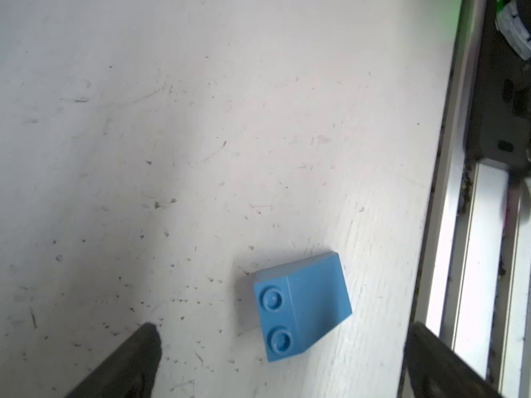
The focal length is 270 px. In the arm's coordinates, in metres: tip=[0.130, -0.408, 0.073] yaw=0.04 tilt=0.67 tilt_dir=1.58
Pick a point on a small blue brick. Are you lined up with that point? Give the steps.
Small blue brick: pixel (301, 292)
Going straight down, the gripper lands at: (276, 317)
Gap right in the picture: about 0.011 m
Gap up in the picture: about 0.009 m
Picture right, in the arm's axes = (cos(yaw), sin(yaw)) = (cos(0.04), sin(0.04)) = (0.999, 0.040)
Picture up, in the arm's axes = (-sin(yaw), cos(yaw)) = (-0.040, 0.999)
Move = gap right * picture right + gap up * picture up = 0.011 * (0.999, 0.040) + 0.009 * (-0.040, 0.999) = (0.011, 0.009) m
Goal = tip + move = (0.130, -0.408) + (0.011, 0.009) = (0.141, -0.399) m
Distance to move = sqrt(0.011^2 + 0.009^2) = 0.014 m
Lined up (within 0.02 m)? 0.014 < 0.02, so yes
